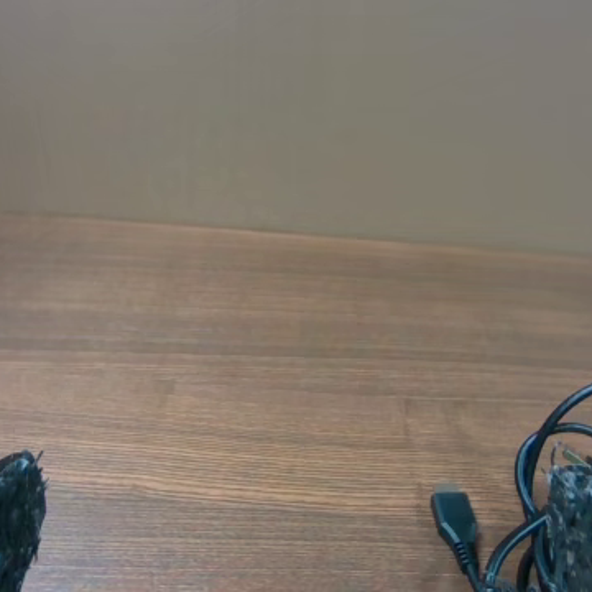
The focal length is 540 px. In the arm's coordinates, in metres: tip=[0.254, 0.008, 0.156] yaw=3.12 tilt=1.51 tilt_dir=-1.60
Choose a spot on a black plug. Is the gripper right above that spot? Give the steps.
Black plug: pixel (453, 508)
Where the gripper would land: below the picture
Offset right in the picture ≈ 0.091 m
Offset up in the picture ≈ 0.128 m
Picture right, in the arm's axes = (cos(yaw), sin(yaw)) = (cos(3.12), sin(3.12)) = (-1.000, 0.022)
Picture up, in the arm's axes = (-sin(yaw), cos(yaw)) = (-0.022, -1.000)
Move = offset right × picture right + offset up × picture up = 0.091 × (-1.000, 0.022) + 0.128 × (-0.022, -1.000) = (-0.094, -0.126) m
Target = tip + move = (0.254, 0.008) + (-0.094, -0.126) = (0.160, -0.118) m
Length of the move = √((-0.094)² + (-0.126)²) = 0.157 m
Lined up (within 0.02 m)? 0.157 ≥ 0.02, so no
